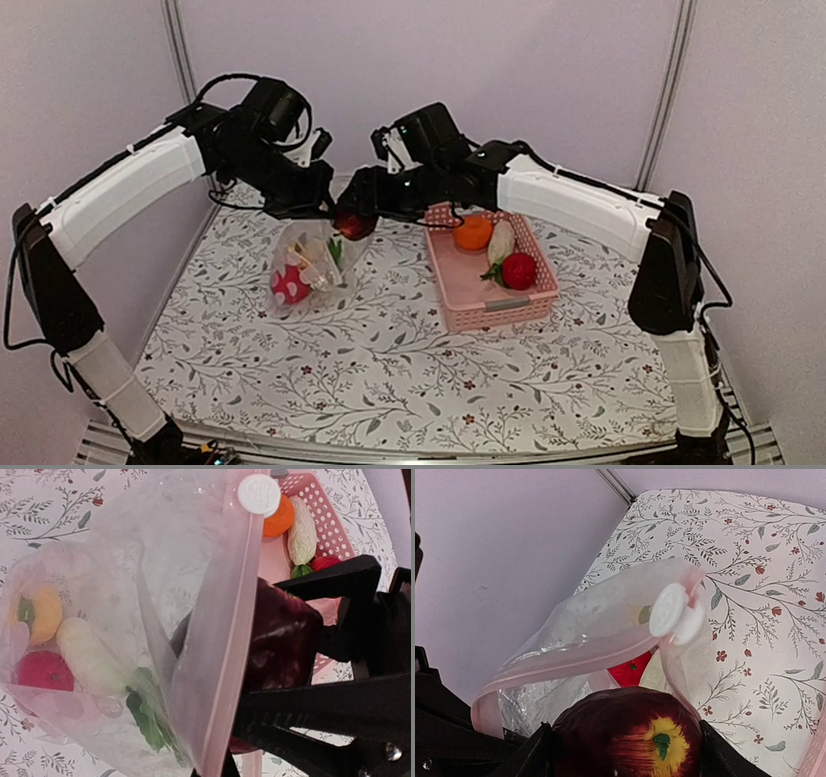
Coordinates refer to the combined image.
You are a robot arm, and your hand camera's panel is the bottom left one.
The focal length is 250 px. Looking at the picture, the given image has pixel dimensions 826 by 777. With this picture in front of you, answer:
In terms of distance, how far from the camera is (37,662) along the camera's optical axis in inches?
9.48

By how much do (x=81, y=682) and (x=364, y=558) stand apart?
27.5cm

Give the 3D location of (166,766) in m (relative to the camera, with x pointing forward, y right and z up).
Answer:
(0.281, -0.050, -0.182)

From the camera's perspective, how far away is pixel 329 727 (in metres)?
0.064

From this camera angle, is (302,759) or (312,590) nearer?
(302,759)

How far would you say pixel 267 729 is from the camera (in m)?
0.083

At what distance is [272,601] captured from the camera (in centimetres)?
9.1

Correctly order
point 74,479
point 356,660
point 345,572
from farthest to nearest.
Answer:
point 74,479
point 356,660
point 345,572

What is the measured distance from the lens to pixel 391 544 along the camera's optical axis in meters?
0.563

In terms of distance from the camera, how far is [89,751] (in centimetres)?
27.6

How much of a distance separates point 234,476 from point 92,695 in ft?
0.837

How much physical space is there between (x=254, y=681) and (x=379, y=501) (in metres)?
0.796

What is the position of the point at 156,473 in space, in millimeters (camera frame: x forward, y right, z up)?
(347, -79, 238)

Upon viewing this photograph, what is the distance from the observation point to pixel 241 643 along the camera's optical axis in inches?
3.10

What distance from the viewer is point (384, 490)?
54.3 centimetres

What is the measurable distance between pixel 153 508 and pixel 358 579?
0.294 meters

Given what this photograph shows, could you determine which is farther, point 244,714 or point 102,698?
point 102,698
